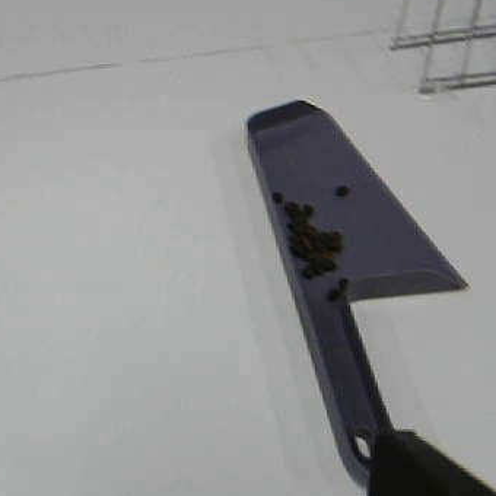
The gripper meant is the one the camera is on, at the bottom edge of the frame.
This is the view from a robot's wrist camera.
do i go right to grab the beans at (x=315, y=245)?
yes

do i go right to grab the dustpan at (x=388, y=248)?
yes

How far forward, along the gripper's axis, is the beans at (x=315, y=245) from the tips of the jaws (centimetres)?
39.0

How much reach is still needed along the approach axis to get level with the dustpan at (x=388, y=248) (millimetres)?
387

